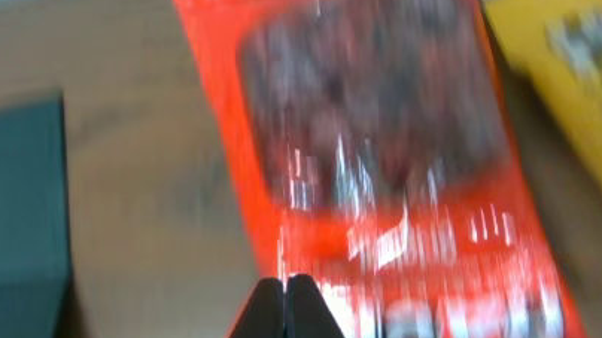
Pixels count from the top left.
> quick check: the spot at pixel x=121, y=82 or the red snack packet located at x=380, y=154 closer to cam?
red snack packet located at x=380, y=154
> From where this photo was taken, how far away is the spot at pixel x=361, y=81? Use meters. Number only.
0.155
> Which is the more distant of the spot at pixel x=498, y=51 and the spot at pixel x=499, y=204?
spot at pixel x=498, y=51
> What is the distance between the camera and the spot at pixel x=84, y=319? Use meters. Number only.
0.202
